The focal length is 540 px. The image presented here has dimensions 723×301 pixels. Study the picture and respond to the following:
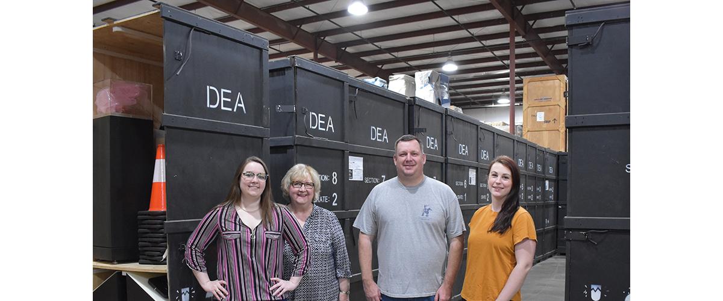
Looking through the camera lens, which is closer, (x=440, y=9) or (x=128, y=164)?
(x=128, y=164)

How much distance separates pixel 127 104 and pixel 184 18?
0.98 metres

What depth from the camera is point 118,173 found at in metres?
3.62

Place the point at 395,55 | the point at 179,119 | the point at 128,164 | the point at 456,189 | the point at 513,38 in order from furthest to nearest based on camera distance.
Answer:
the point at 395,55 → the point at 513,38 → the point at 456,189 → the point at 128,164 → the point at 179,119

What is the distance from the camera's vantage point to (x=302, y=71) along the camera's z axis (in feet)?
13.8

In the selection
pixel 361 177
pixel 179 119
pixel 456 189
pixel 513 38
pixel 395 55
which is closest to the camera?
pixel 179 119

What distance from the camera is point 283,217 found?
310cm

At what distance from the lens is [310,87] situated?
4305 millimetres

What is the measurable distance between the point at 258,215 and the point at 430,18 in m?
10.2

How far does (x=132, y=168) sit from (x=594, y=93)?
301 cm

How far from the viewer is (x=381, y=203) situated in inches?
137

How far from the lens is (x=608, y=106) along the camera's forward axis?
3154mm

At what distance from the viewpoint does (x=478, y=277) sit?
10.3ft

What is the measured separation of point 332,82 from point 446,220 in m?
1.72

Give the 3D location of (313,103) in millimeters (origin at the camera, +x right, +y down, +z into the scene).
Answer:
(-383, -378, 4336)

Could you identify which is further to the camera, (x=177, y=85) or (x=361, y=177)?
(x=361, y=177)

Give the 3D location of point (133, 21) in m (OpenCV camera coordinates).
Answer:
(-1.38, -0.78, 3.28)

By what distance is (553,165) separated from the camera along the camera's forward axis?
12742 millimetres

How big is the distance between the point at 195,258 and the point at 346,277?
3.50 ft

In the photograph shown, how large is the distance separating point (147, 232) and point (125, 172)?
44 cm

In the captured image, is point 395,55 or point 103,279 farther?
point 395,55

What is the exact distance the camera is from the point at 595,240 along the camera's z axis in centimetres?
319

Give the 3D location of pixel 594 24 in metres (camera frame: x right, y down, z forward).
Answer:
(1.37, -0.74, 3.19)
